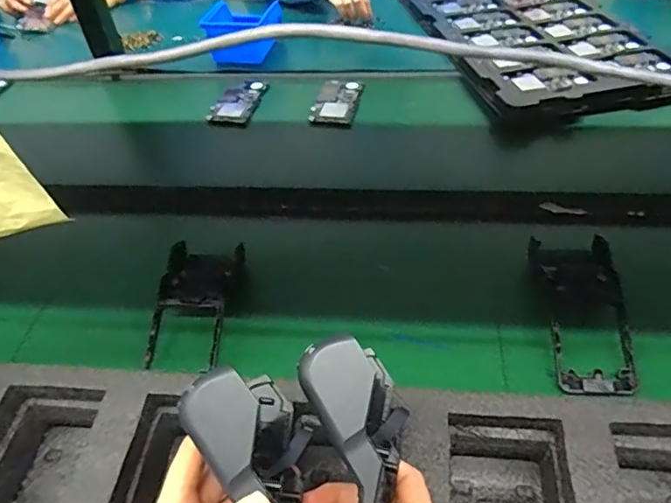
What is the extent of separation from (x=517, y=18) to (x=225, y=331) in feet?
2.70

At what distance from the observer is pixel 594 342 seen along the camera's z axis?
1.773 feet

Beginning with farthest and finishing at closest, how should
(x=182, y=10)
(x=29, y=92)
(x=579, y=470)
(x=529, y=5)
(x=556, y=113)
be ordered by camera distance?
(x=182, y=10) → (x=529, y=5) → (x=29, y=92) → (x=556, y=113) → (x=579, y=470)

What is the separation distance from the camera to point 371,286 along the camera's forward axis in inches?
27.21

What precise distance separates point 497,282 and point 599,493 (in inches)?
13.02

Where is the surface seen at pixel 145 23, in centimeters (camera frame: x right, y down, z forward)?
(-41.8, -50.3, 123.0)

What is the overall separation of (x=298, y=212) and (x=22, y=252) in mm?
346

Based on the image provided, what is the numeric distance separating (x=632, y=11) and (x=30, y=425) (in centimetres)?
117.5

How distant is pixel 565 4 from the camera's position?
1058mm

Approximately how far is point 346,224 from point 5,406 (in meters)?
0.41

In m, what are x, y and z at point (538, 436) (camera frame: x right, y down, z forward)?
(0.155, 0.141, 0.410)

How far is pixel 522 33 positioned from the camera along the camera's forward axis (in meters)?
0.97

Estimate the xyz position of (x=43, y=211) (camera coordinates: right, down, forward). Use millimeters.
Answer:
(-171, -23, 325)

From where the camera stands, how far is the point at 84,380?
17.22 inches

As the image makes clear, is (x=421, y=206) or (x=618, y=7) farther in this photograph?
(x=618, y=7)

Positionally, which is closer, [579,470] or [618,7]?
[579,470]

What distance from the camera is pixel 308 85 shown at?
912mm

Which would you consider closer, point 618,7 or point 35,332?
point 35,332

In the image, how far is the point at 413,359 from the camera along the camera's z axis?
54.4 cm

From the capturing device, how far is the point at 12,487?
0.44 meters

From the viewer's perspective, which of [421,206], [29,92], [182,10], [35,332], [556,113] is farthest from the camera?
[182,10]

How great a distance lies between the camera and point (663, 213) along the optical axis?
25.63 inches

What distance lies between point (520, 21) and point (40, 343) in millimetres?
936
